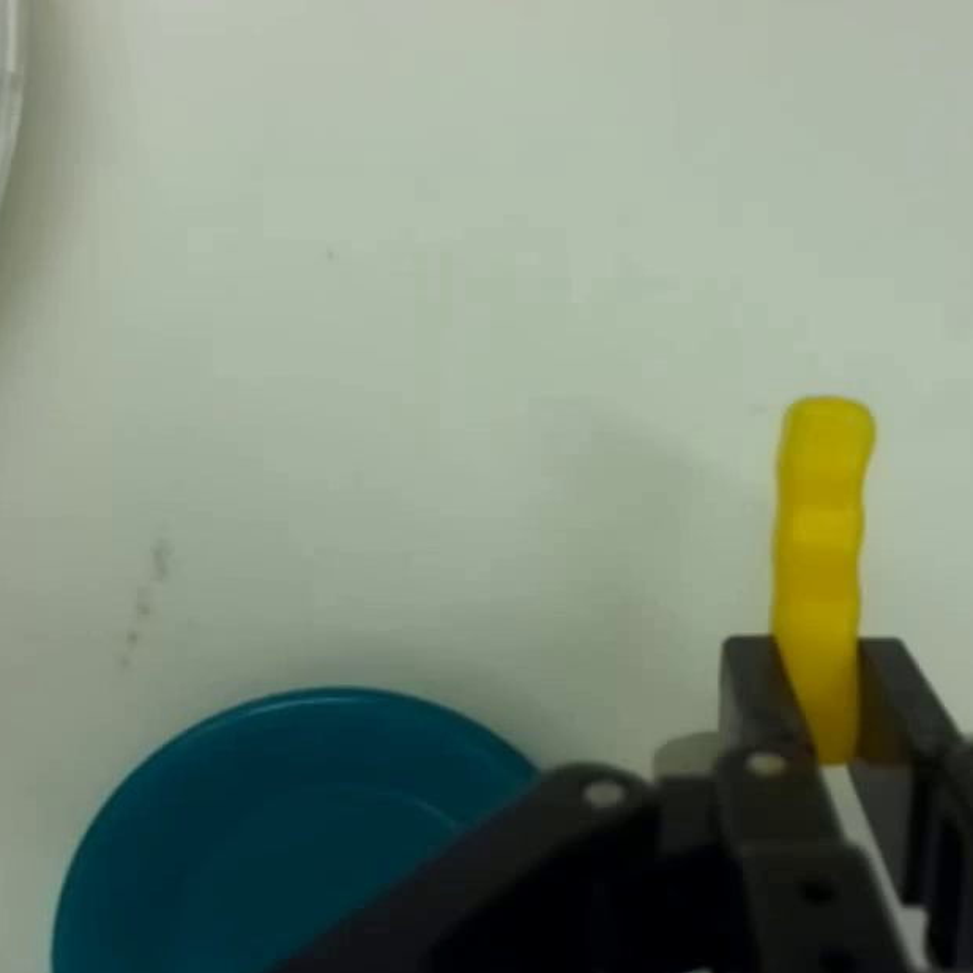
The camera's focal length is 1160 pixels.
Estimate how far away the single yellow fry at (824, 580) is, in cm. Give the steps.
True size ~ 1.2 cm
Edge pixels: (772, 578), (859, 582)
Apparent size = sqrt((859 - 772)**2 + (582 - 578)**2) = 87 px
Depth = focal length * true size / apparent size = 1160 * 1.2 / 87 = 16.0 cm
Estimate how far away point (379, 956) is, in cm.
9.6
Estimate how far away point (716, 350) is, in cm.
21.3
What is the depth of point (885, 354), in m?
0.215
